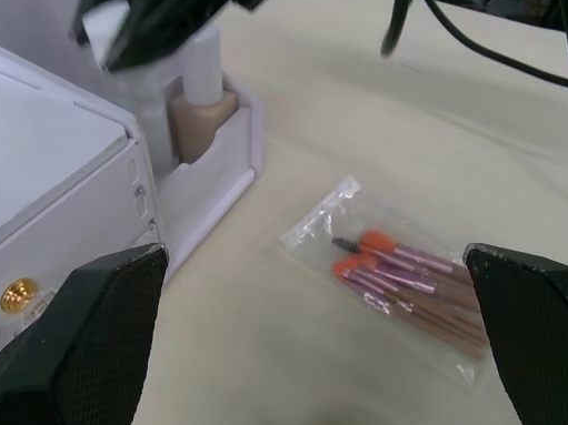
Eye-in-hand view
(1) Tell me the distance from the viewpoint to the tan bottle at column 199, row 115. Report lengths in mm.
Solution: Approx. 280 millimeters.
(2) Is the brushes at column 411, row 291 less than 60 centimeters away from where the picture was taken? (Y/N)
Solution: Y.
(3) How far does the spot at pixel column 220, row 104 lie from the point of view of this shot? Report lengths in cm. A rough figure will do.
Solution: Approx. 29 centimeters.
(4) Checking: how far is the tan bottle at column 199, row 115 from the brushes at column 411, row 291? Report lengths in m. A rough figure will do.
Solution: Approx. 0.18 meters.
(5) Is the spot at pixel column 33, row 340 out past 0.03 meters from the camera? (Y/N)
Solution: Y.
